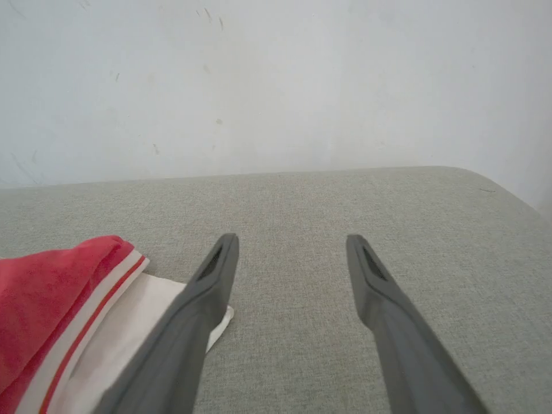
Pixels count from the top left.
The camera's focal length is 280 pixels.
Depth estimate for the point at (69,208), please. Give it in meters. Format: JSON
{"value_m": 0.344}
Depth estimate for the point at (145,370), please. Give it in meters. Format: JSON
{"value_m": 0.061}
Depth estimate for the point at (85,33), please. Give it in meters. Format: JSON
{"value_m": 0.429}
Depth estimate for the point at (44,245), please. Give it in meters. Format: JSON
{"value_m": 0.280}
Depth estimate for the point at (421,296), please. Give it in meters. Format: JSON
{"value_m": 0.219}
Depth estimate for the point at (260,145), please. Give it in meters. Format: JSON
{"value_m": 0.548}
